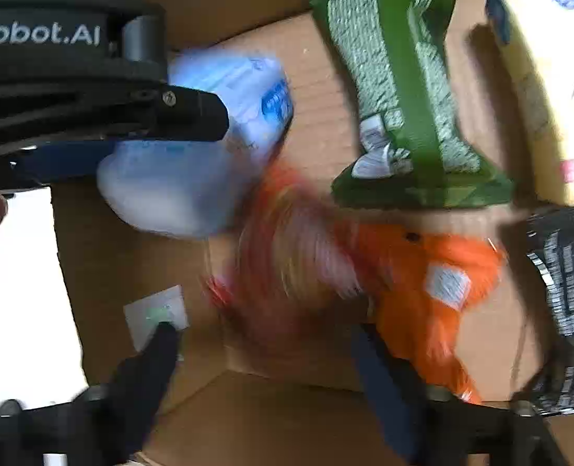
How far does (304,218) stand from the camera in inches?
6.68

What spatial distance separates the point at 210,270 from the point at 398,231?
0.121 m

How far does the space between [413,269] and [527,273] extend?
61 mm

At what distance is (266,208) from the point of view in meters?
0.178

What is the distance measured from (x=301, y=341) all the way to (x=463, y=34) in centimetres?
19.2

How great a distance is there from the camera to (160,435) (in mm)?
145

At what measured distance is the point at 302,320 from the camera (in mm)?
180

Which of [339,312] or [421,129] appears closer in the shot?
[421,129]

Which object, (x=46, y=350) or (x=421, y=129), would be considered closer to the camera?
(x=421, y=129)

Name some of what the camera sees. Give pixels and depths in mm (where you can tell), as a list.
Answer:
- blurred red-orange packet (299, 256)
- green pack (409, 99): 130 mm
- blue pack (205, 152): 121 mm
- orange soft toy (424, 287)

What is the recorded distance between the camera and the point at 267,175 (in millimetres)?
175

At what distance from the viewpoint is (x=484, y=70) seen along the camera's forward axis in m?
0.122

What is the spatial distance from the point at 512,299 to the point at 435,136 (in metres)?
0.087

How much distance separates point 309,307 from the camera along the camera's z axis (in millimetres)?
177

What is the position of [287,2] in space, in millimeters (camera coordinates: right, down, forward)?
(3, -129, 148)

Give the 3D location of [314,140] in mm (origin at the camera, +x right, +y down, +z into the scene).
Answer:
(15, -49, 166)

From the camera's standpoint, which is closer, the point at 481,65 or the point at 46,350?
the point at 481,65

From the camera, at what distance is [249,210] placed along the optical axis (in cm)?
18.3
